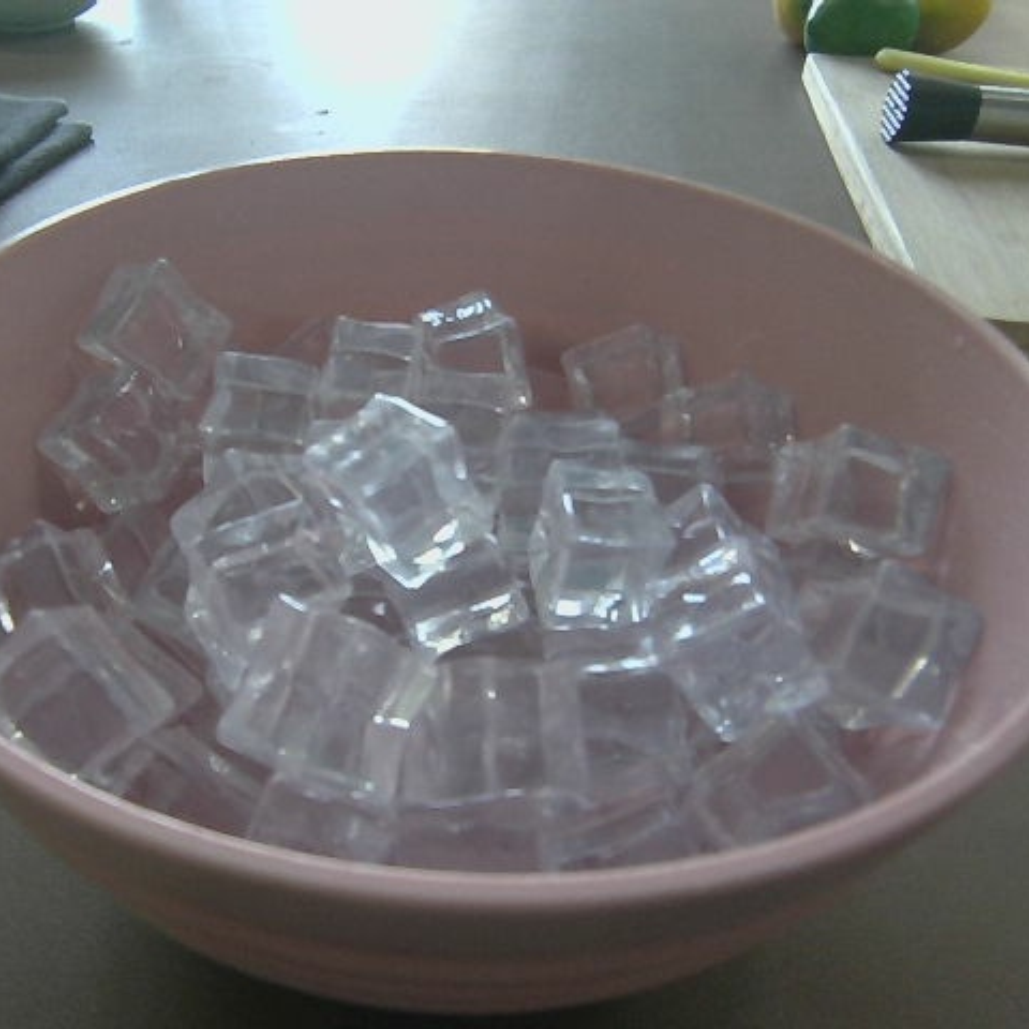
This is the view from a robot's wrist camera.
need width of the ice at pixel [867, 491]
[m]
Answer:
0.031 m
